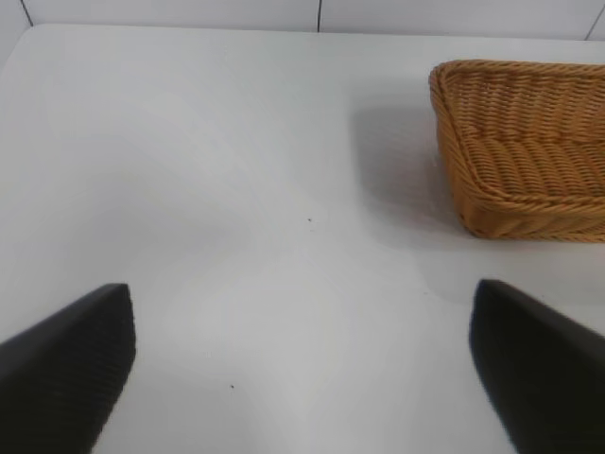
Quick one: depth of the spot at (317, 26)? No need to be exact. -> approximately 69 centimetres
what depth is the spot at (375, 125) at
No need to be exact. -> approximately 56 centimetres
What is the distance between the spot at (317, 26) and the spot at (271, 270), measured point to point? No need to be exact. -> approximately 41 centimetres
the depth at the spot at (59, 68)? No need to be exact. -> approximately 59 centimetres
Let me know the depth of the spot at (590, 109). No need to be exact. -> approximately 53 centimetres
How far away from the viewer does the spot at (67, 182) sit? No need to be exact. -> approximately 48 centimetres
distance from the spot at (590, 109) to the spot at (59, 68)? No need to be exact. -> approximately 61 centimetres
how far is the spot at (415, 375) from the spot at (67, 182) in real life
No need to be exact. -> approximately 37 centimetres
